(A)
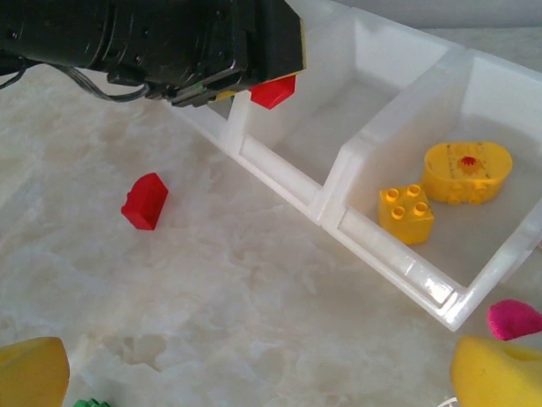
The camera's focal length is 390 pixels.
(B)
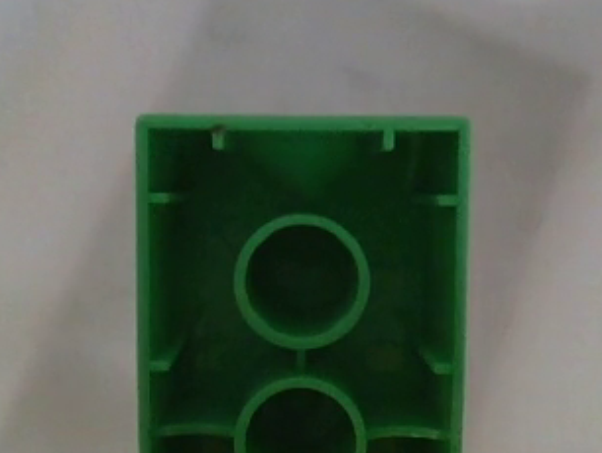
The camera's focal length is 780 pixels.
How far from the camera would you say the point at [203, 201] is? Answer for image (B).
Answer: 89mm from the camera.
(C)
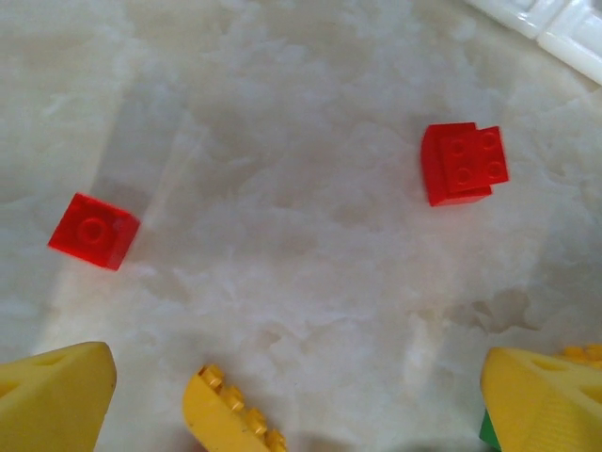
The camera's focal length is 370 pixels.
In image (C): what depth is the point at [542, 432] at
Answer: About 73mm from the camera.
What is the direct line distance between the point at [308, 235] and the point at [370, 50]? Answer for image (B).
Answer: It's about 124mm.
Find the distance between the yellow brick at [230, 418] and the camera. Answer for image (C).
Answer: The camera is 172mm from the yellow brick at [230, 418].
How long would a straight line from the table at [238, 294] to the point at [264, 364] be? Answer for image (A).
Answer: Around 61mm.
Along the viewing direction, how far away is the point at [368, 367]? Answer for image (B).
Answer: Approximately 90mm.
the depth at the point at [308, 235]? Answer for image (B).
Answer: 86mm or so.
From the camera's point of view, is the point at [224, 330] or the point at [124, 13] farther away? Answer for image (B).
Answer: The point at [124, 13] is the farther one.
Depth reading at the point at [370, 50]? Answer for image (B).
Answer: Close to 200mm.
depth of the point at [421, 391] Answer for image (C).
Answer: The depth is 217mm.
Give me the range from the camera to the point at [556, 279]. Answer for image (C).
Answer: I'd estimate 241mm.
